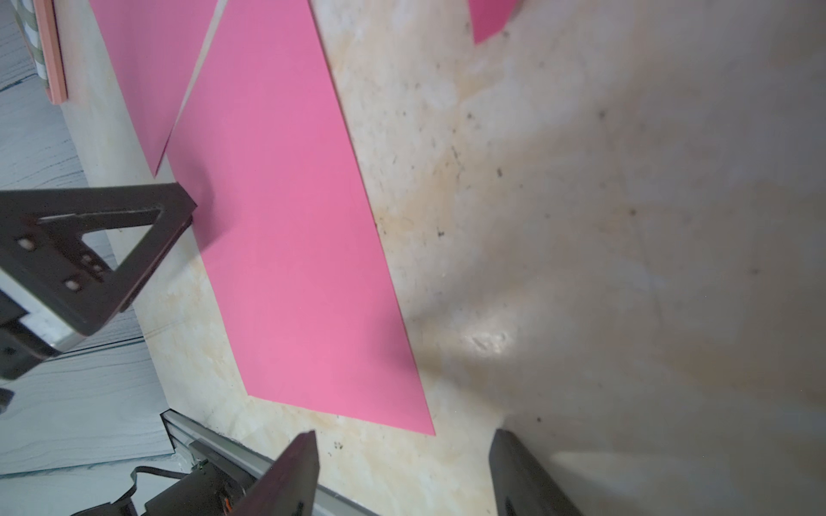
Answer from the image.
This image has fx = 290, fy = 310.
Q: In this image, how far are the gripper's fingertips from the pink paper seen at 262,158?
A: 126 millimetres.
